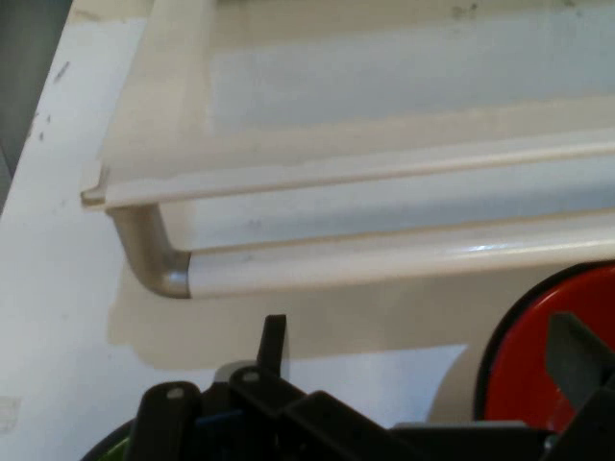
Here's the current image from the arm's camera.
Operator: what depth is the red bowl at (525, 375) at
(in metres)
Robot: 0.250 m.
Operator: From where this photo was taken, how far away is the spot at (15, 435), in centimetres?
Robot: 29.9 cm.
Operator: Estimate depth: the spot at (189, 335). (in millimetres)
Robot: 316 mm.
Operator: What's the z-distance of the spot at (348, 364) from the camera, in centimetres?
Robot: 30.2 cm.
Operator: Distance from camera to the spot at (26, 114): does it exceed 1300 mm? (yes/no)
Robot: No.
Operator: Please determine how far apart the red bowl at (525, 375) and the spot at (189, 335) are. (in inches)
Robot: 6.7 in.
